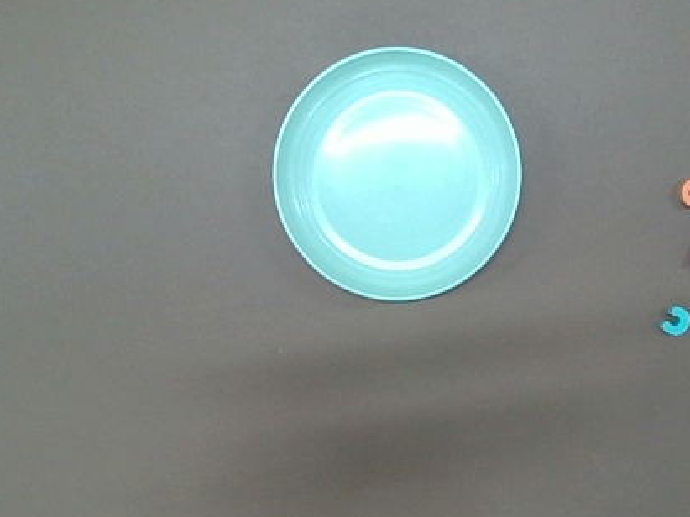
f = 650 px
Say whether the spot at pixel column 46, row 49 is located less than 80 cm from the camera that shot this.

Yes.

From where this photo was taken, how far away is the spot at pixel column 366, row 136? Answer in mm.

540 mm.

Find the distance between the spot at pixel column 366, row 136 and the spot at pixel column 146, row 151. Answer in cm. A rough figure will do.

18 cm.

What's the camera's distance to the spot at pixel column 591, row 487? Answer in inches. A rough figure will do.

22 in.

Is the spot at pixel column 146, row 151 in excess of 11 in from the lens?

Yes.

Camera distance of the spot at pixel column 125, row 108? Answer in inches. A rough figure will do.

22 in.

